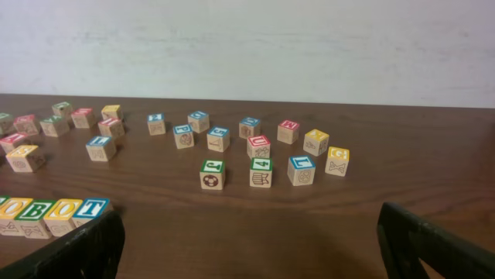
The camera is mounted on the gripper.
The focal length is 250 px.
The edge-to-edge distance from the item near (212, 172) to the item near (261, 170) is 34 mm.
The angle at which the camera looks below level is 32°.
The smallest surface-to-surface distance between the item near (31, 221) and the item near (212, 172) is 169 mm.
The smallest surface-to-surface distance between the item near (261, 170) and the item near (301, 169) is 27 mm.
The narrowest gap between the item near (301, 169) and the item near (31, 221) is 295 mm.
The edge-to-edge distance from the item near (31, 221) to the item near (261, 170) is 236 mm.
